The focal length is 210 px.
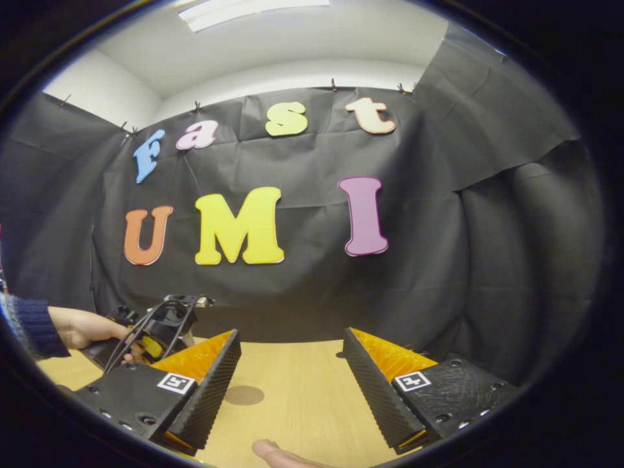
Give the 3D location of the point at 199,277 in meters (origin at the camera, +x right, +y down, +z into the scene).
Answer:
(-0.430, 0.192, 0.702)

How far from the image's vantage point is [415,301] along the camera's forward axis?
2.168ft

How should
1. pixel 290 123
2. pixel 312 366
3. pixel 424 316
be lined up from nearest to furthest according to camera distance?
pixel 312 366 < pixel 424 316 < pixel 290 123

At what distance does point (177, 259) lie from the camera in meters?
0.719

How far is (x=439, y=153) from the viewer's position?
0.720 metres

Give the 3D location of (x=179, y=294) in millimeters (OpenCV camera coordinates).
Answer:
(-525, 273, 679)

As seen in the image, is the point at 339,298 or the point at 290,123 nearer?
the point at 339,298

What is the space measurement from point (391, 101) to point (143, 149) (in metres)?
1.495

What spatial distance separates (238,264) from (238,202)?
10.73 inches

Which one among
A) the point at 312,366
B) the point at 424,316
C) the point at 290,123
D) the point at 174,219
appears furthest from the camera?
the point at 290,123

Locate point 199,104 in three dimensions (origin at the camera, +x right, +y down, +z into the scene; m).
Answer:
(-0.703, -0.975, 0.962)

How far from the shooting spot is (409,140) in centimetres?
74.8

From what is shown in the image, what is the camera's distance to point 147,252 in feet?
2.364

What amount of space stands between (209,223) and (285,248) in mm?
332

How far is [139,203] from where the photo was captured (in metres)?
0.790

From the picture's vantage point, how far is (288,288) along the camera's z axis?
682 mm

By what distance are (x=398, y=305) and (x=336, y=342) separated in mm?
271

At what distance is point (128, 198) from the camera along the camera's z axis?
2.621ft

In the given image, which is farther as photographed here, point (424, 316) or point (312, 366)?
point (424, 316)

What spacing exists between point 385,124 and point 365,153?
240 mm

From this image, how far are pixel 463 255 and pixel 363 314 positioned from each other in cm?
46.7

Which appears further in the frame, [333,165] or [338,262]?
[333,165]

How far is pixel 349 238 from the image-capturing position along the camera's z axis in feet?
2.271
